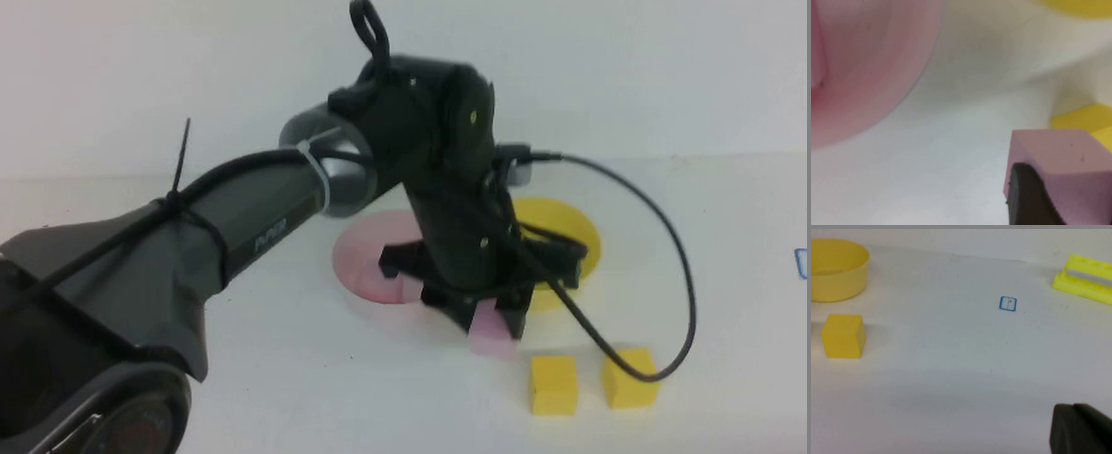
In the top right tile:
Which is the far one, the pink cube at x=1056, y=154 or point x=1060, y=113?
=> point x=1060, y=113
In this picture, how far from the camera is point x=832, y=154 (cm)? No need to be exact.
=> 16cm
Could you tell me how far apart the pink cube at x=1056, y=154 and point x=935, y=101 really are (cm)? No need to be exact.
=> 8cm
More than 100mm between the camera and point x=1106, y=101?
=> yes
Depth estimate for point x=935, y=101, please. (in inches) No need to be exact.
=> 7in
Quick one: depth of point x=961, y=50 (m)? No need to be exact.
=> 0.16m
